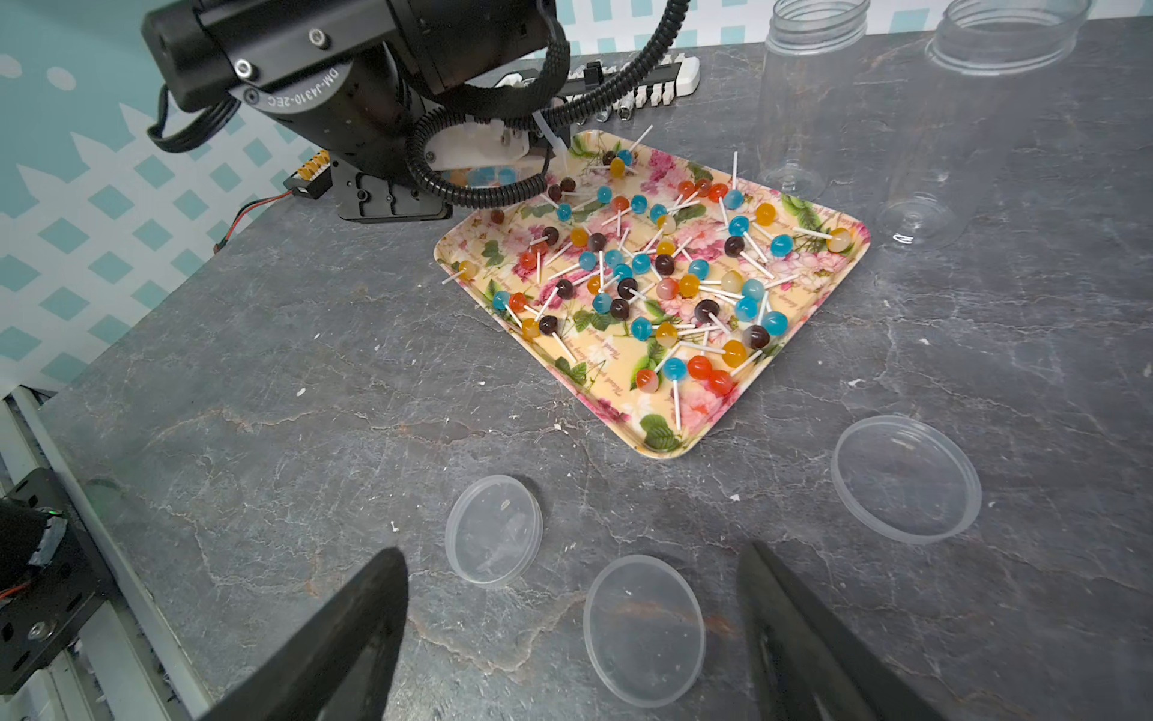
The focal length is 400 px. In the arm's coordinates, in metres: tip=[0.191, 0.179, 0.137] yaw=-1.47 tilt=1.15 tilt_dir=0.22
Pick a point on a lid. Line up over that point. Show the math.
Lid: pixel (642, 609)
Spot straight below the gripper: (640, 638)
Gap right in the picture ≈ 0.002 m
Gap up in the picture ≈ 0.012 m
Picture right, in the arm's axes = (cos(yaw), sin(yaw)) = (cos(-1.47), sin(-1.47)) = (0.101, -0.995)
Picture up, in the arm's axes = (-sin(yaw), cos(yaw)) = (0.995, 0.101)
Move = gap right · picture right + gap up · picture up = 0.002 · (0.101, -0.995) + 0.012 · (0.995, 0.101) = (0.012, -0.001) m
New position = tip + move = (0.191, 0.179) + (0.012, -0.001) = (0.203, 0.178) m
Distance to move = √(0.012² + (-0.001)²) = 0.012 m
Lined up before the move (within 0.02 m)? 0.012 < 0.02, so yes
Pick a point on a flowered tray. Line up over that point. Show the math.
Flowered tray: pixel (482, 241)
Spot straight below the gripper: (640, 638)
Gap right in the picture ≈ -0.120 m
Gap up in the picture ≈ 0.302 m
Picture right, in the arm's axes = (cos(yaw), sin(yaw)) = (cos(-1.47), sin(-1.47)) = (0.101, -0.995)
Picture up, in the arm's axes = (-sin(yaw), cos(yaw)) = (0.995, 0.101)
Move = gap right · picture right + gap up · picture up = -0.120 · (0.101, -0.995) + 0.302 · (0.995, 0.101) = (0.288, 0.150) m
New position = tip + move = (0.191, 0.179) + (0.288, 0.150) = (0.479, 0.329) m
Distance to move = √(0.288² + 0.150²) = 0.325 m
Lined up before the move (within 0.02 m)? 0.325 ≥ 0.02, so no
